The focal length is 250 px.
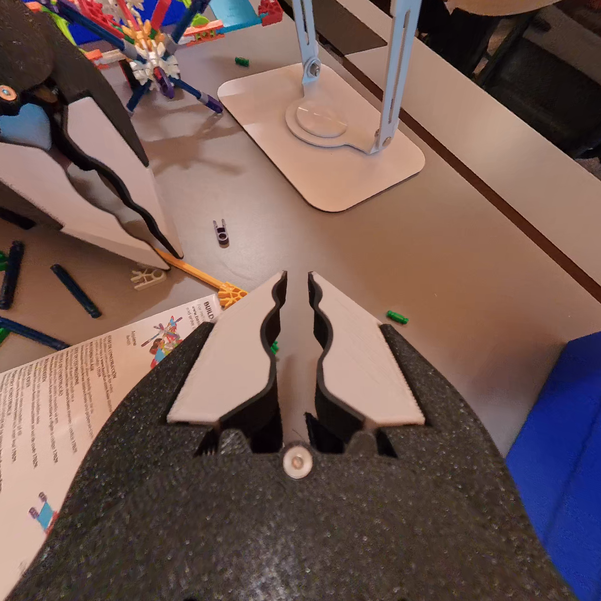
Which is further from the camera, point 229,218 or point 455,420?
point 229,218

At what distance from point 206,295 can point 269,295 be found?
0.363 feet

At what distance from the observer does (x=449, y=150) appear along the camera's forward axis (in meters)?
0.31

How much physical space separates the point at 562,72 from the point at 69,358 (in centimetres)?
145.8

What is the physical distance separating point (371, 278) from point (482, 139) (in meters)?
0.28

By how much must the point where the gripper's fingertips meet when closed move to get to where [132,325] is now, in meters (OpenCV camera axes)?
(-0.118, 0.032, 0.024)

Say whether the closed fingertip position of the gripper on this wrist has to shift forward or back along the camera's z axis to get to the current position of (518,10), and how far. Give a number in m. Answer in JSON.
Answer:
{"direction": "back", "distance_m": 0.043}

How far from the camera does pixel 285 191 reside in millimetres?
256

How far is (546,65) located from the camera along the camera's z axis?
85.9cm

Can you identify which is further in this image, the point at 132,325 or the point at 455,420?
the point at 132,325

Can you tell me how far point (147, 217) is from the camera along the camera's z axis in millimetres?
175

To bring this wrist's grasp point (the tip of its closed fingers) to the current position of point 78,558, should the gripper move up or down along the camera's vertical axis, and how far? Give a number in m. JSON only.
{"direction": "down", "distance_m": 0.055}

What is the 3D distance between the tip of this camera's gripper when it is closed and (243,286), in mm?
75

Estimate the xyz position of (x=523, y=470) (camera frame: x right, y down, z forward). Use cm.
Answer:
(14.3, 10.9, 16.2)

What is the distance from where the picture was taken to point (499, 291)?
24.0 cm

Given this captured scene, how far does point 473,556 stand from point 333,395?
0.04 metres

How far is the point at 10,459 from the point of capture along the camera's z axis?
5.28 inches

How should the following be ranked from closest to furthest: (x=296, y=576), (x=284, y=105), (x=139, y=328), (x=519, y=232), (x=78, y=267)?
1. (x=296, y=576)
2. (x=139, y=328)
3. (x=78, y=267)
4. (x=519, y=232)
5. (x=284, y=105)

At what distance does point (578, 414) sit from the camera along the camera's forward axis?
160 millimetres

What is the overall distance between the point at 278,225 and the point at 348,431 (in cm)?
20.2

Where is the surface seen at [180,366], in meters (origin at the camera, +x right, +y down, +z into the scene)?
(-0.037, 0.020, 0.077)

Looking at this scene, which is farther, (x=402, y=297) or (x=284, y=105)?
(x=284, y=105)

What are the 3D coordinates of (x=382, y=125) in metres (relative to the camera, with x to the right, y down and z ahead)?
(0.080, -0.170, 0.245)

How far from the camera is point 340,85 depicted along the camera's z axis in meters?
0.33

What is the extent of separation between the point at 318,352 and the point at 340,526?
6.04 inches

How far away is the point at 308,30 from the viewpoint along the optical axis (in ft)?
0.90

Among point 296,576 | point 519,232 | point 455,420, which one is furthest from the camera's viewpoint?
point 519,232
